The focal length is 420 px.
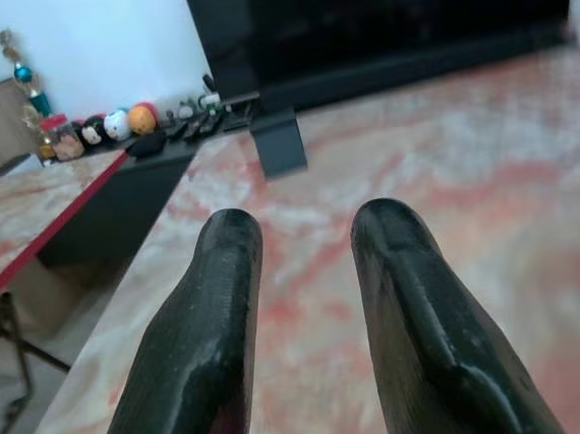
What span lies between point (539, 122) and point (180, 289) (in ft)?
1.898

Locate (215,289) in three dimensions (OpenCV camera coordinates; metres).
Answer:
(-0.013, 0.012, 0.068)

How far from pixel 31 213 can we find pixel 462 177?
738 mm

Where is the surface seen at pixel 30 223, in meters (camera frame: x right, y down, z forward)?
(-0.463, 0.011, 0.714)

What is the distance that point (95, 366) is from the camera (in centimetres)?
37.5

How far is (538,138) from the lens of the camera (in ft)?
1.614

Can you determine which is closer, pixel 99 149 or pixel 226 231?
pixel 226 231

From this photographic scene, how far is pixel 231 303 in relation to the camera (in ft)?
0.216

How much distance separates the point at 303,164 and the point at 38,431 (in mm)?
428

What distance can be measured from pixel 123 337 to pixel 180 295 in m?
0.373

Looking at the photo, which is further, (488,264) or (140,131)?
(140,131)

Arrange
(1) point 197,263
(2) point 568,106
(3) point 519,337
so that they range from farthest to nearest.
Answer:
1. (2) point 568,106
2. (3) point 519,337
3. (1) point 197,263

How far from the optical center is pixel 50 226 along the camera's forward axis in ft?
2.260

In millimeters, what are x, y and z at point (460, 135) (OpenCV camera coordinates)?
(228, -109, 553)

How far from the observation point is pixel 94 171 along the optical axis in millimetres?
865

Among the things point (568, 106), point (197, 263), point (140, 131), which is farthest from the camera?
point (140, 131)

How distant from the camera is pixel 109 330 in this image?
0.412 meters

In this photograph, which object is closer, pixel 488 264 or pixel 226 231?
pixel 226 231

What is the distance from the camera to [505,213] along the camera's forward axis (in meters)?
0.396

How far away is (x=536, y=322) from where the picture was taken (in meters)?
0.292

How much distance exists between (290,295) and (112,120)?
4.680 ft

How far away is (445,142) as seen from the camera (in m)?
0.545

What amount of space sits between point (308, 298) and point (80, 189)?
0.611 m
